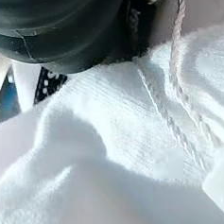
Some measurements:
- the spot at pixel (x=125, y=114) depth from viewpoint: 8.2cm
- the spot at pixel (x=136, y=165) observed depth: 8.4cm
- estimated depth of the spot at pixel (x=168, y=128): 8.1cm
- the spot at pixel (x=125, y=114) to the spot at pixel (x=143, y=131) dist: 0.7cm
